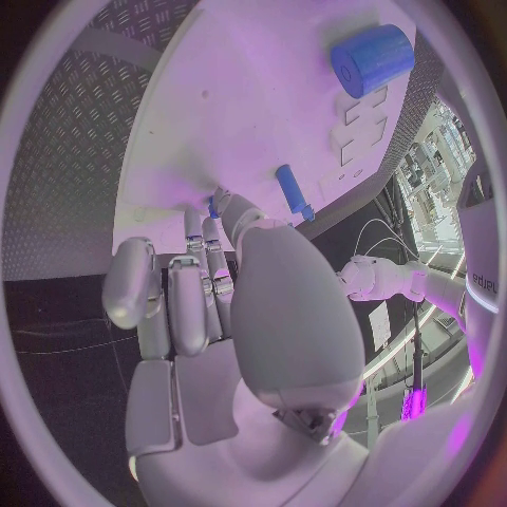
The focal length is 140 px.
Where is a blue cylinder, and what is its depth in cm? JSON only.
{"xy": [285, 179], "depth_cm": 12.9}
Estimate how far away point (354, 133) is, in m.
0.107
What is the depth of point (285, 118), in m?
0.096
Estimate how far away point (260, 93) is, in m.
0.073
